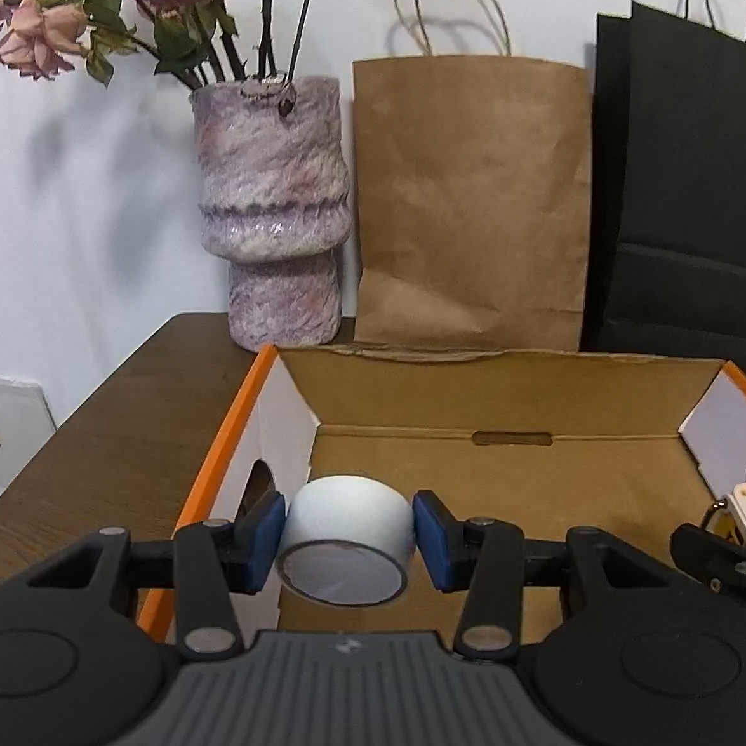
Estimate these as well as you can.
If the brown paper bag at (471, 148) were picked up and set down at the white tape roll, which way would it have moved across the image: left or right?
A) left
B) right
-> A
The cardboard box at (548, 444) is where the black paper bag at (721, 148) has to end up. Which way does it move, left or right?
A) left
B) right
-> A
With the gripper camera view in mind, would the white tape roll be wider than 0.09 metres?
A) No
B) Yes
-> A
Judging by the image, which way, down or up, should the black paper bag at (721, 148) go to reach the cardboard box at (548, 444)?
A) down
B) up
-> A
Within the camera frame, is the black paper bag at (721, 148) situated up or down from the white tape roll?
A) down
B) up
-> B
